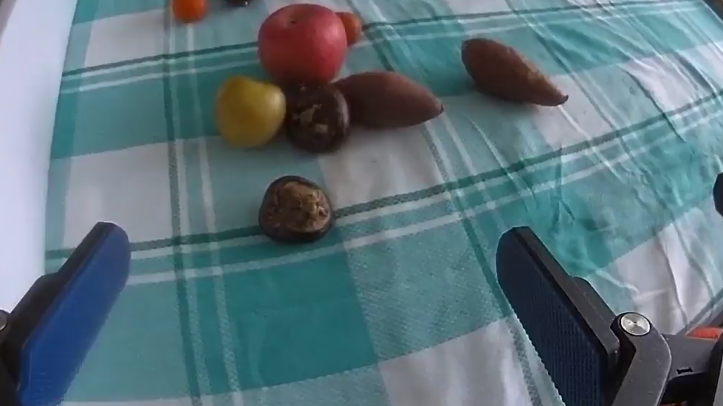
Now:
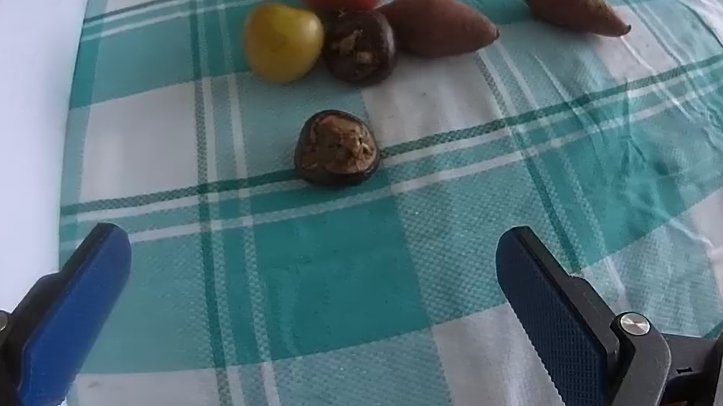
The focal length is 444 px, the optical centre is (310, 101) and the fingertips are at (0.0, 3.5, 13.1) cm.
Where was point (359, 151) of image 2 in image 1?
[316, 213]
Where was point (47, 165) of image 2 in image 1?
[32, 210]
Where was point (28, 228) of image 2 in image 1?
[16, 267]
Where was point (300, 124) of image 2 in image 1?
[264, 187]
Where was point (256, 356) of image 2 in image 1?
[227, 387]
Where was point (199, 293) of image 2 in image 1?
[176, 332]
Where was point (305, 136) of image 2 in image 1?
[268, 199]
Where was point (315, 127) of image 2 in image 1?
[278, 191]
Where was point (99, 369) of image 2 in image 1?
[87, 398]
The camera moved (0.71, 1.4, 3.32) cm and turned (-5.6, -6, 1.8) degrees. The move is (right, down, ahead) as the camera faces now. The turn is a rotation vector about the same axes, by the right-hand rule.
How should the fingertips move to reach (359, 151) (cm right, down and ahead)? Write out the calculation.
Same point in image 1: (316, 213)
Lens distortion: too large to triangulate
Depth by eye ≈ 21.2 cm
Right of the camera = (x - centre x) · depth / focal length = (359 - 310) · 21.2 / 444 = 2.3 cm
Down from the camera = (y - centre y) · depth / focal length = (151 - 101) · 21.2 / 444 = 2.4 cm
Offset = (right, down, depth) - fingertips = (2.3, 2.4, 21.2) - (0.0, 3.5, 13.1) = (2.3, -1.1, 8.1) cm
Would closing now pinch that exact spot? no
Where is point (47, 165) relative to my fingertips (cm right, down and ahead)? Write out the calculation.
Same point in image 1: (32, 210)
Lens distortion: too large to triangulate
Depth by eye ≈ 22.5 cm
Right of the camera ≈ -15.4 cm
Down from the camera ≈ 3.7 cm
Offset = (right, down, depth) - fingertips = (-15.4, 3.7, 22.5) - (0.0, 3.5, 13.1) = (-15.4, 0.2, 9.4) cm
Would closing now pinch that exact spot? no
